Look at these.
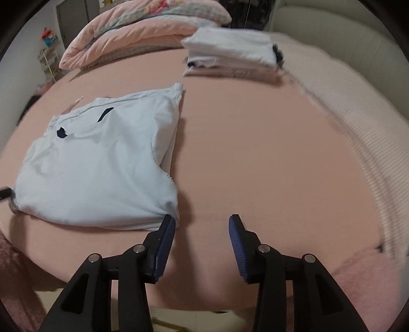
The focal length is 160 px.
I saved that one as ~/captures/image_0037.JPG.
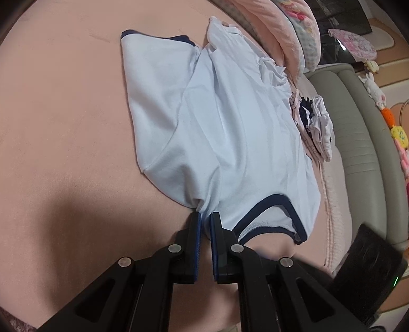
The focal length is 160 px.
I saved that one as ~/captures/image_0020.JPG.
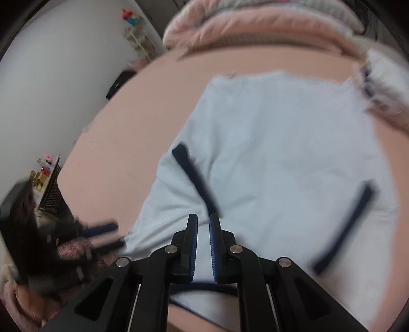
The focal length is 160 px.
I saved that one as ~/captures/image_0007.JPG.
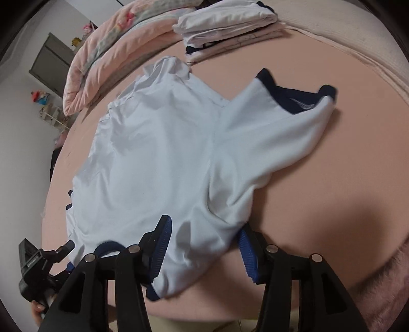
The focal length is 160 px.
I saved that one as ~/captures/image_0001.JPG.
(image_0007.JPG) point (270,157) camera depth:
7.0 in
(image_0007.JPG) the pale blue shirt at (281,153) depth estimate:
6.9 in
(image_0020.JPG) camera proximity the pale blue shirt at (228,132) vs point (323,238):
the pale blue shirt at (228,132)
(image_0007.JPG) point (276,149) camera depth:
7.1 in
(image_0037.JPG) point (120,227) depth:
5.2 in
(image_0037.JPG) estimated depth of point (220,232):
5.2 in
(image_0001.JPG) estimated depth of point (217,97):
7.7 in
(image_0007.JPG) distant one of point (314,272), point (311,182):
point (311,182)
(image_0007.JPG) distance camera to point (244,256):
2.6 in
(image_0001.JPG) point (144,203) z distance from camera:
7.0 in
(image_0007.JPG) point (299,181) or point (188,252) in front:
point (188,252)
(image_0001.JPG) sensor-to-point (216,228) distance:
4.4 in
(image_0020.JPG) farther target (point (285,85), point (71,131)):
point (285,85)
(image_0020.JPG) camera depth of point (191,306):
3.9 in
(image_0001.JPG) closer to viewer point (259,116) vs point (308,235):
point (308,235)
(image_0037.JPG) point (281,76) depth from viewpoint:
12.6 in
